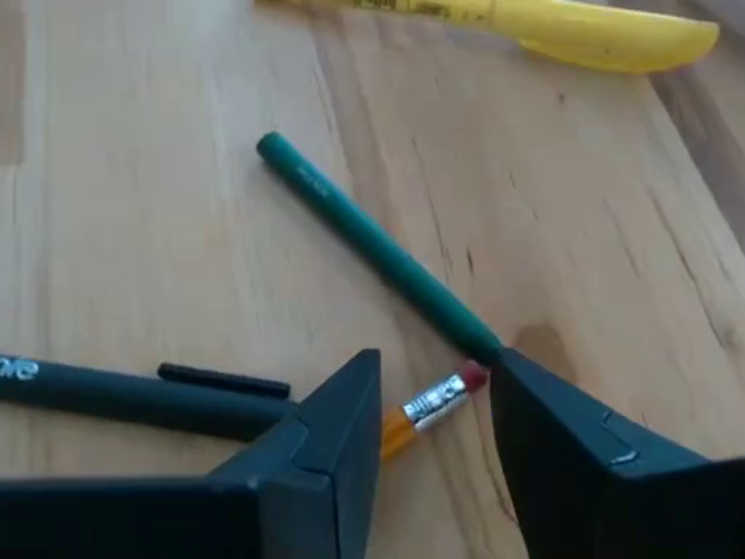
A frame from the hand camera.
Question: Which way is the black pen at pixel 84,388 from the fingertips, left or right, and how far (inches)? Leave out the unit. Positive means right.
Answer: -2.9

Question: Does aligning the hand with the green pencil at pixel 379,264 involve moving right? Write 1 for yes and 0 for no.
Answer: 0

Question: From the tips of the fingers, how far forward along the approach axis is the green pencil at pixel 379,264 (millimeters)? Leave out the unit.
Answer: 21

